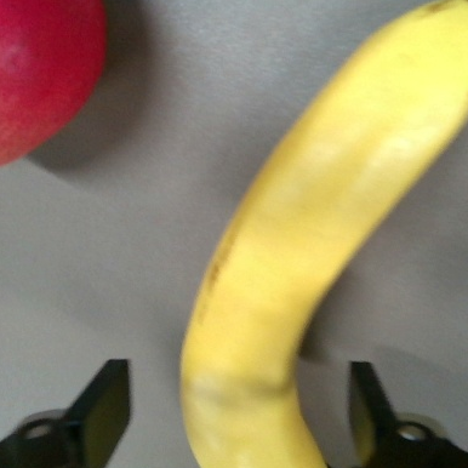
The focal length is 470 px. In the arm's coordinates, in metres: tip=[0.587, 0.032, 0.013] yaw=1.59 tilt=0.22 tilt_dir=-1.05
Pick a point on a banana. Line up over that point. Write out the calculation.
Banana: pixel (324, 223)
Where the gripper would land: (238, 395)
Offset right in the picture ~ 0.030 m
Offset up in the picture ~ 0.066 m
Picture right, in the arm's axes = (cos(yaw), sin(yaw)) = (cos(1.59), sin(1.59)) = (-0.019, 1.000)
Picture up, in the arm's axes = (-sin(yaw), cos(yaw)) = (-1.000, -0.019)
Move = offset right * picture right + offset up * picture up = 0.030 * (-0.019, 1.000) + 0.066 * (-1.000, -0.019) = (-0.067, 0.029) m
Goal = tip + move = (0.587, 0.032) + (-0.067, 0.029) = (0.520, 0.061) m
Length of the move = sqrt((-0.067)**2 + 0.029**2) = 0.073 m
Lined up before moving (within 0.02 m)? 0.073 >= 0.02, so no
